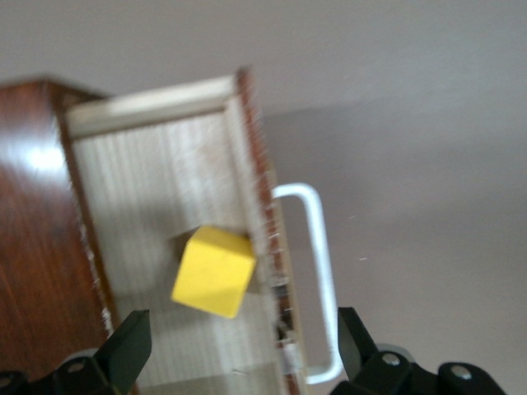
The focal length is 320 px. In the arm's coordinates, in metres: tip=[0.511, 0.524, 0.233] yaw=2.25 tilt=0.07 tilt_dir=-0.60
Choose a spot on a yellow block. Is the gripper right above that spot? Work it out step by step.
Yellow block: pixel (216, 267)
Where the gripper would land: (255, 270)
Offset right in the image ≈ -0.028 m
Offset up in the image ≈ 0.002 m
Image right, in the arm's axes = (cos(yaw), sin(yaw)) = (cos(2.25), sin(2.25)) = (-0.628, 0.778)
Image up, in the arm's axes = (-sin(yaw), cos(yaw)) = (-0.778, -0.628)
Move = offset right × image right + offset up × image up = -0.028 × (-0.628, 0.778) + 0.002 × (-0.778, -0.628) = (0.016, -0.023) m
Goal = tip + move = (0.511, 0.524) + (0.016, -0.023) = (0.527, 0.501) m
Distance to move = √(0.016² + (-0.023)²) = 0.028 m
Lined up (within 0.02 m)? 0.028 ≥ 0.02, so no
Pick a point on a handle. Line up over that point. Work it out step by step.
Handle: pixel (326, 372)
Where the gripper would land: (255, 270)
Offset right in the image ≈ 0.054 m
Offset up in the image ≈ -0.099 m
Image right, in the arm's axes = (cos(yaw), sin(yaw)) = (cos(2.25), sin(2.25)) = (-0.628, 0.778)
Image up, in the arm's axes = (-sin(yaw), cos(yaw)) = (-0.778, -0.628)
Move = offset right × image right + offset up × image up = 0.054 × (-0.628, 0.778) + (-0.099) × (-0.778, -0.628) = (0.043, 0.104) m
Goal = tip + move = (0.511, 0.524) + (0.043, 0.104) = (0.554, 0.628) m
Distance to move = √(0.043² + 0.104²) = 0.113 m
Lined up already (within 0.02 m)? 0.113 ≥ 0.02, so no
